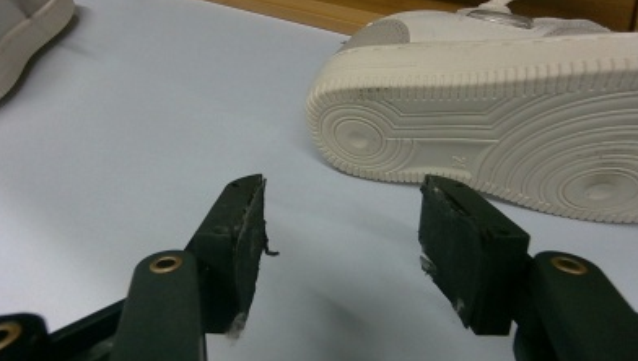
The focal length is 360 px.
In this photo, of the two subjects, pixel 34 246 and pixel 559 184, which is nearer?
pixel 559 184

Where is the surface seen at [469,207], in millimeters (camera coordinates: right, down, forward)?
(34, 6, 80)

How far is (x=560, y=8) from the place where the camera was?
24.5 centimetres

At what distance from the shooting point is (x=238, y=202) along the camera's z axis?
83mm

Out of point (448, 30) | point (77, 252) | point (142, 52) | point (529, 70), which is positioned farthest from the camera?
point (142, 52)

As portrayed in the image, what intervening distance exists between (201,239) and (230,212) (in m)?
0.010

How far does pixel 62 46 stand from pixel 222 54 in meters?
0.141

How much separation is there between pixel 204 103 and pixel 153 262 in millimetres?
167

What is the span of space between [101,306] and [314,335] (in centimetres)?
8.5

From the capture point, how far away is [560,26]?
0.427 feet

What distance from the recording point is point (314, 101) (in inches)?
5.72

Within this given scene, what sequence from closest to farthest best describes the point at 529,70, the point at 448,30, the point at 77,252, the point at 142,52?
the point at 529,70, the point at 448,30, the point at 77,252, the point at 142,52

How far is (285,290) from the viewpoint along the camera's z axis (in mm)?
140

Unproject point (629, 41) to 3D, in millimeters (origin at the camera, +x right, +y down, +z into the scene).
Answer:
(92, -41, 106)

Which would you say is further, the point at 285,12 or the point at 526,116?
the point at 285,12

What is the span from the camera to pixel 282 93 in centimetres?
21.7

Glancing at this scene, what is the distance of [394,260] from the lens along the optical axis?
0.144 m

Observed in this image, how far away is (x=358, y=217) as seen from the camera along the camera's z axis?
0.158 m

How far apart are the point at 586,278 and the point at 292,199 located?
4.72 inches

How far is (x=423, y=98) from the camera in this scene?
0.127m

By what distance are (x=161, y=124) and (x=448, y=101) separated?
0.531 feet

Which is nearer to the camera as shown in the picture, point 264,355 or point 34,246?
point 264,355

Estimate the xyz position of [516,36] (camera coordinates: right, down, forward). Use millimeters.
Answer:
(70, -51, 126)
